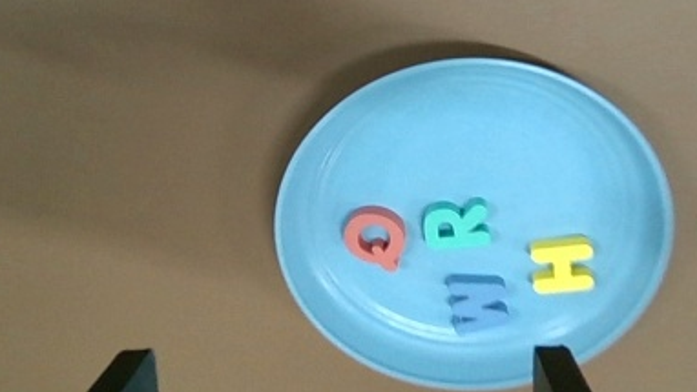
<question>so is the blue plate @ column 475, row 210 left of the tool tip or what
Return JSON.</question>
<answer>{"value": false}</answer>
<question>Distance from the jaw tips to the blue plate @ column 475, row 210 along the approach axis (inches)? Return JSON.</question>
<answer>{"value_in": 7.7}</answer>
